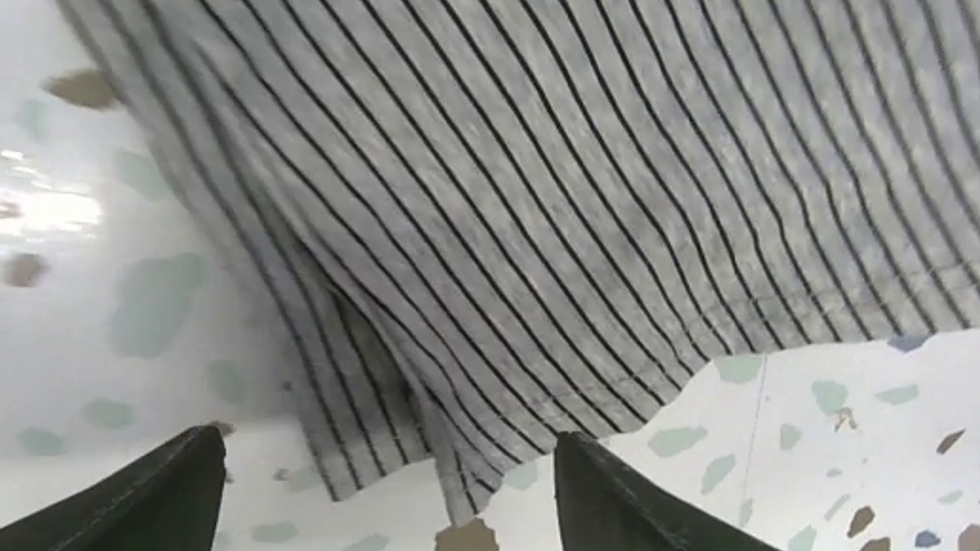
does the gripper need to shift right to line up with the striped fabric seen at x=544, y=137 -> yes
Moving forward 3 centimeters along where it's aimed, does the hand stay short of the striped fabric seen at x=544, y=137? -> yes
